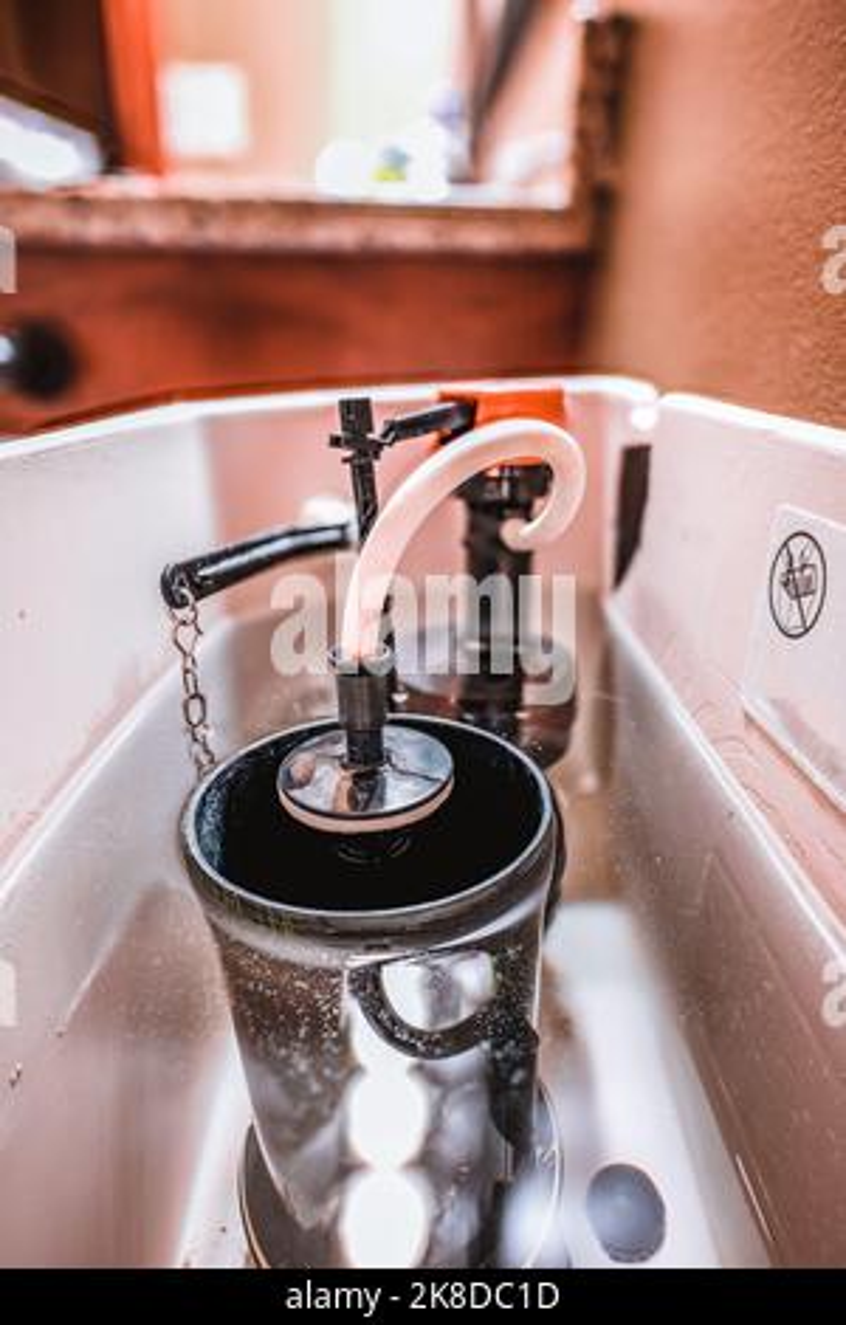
**Checking: how far is the black plastic cylinder at pixel (382, 990) from the curved white hose at pixel (446, 483)?**
5.4 inches

